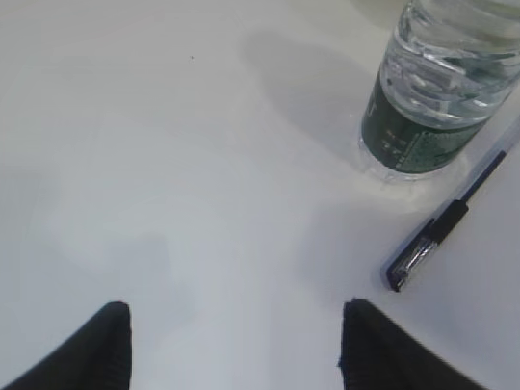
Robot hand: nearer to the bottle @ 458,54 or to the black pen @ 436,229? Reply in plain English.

The bottle is the nearer one.

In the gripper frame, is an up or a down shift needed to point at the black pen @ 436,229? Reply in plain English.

The gripper should go down.

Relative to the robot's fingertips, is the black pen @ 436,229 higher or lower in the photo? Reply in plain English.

In the photo, the black pen @ 436,229 appears higher than the robot's fingertips.

